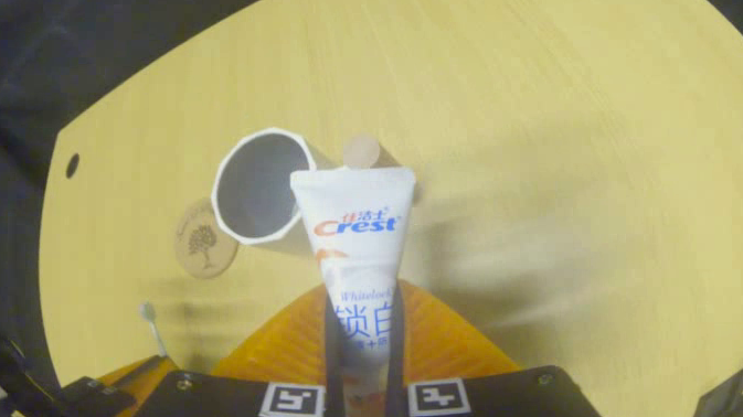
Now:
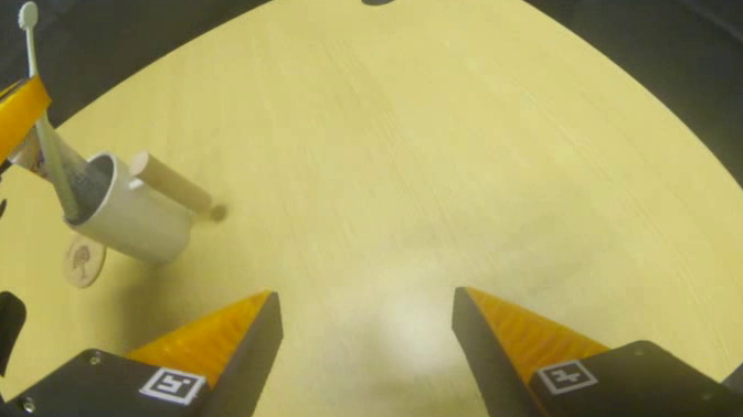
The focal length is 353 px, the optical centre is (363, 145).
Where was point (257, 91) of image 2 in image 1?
[439, 46]
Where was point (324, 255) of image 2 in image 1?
[554, 252]
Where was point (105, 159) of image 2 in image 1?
[287, 137]
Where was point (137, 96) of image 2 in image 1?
[257, 38]
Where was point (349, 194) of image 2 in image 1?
[577, 186]
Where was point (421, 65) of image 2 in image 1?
[623, 46]
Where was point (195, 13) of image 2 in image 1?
out of view
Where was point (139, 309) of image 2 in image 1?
hidden
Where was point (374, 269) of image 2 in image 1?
[602, 268]
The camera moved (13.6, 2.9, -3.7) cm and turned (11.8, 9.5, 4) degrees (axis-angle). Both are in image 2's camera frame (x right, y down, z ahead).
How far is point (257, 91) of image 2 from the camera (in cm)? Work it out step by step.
Same point in image 1: (439, 46)
Lens distortion: too large to triangulate
Depth by eye ≈ 39.6 cm
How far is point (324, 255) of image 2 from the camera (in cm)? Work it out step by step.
Same point in image 1: (554, 252)
Lens distortion: too large to triangulate
Depth by eye ≈ 25.0 cm
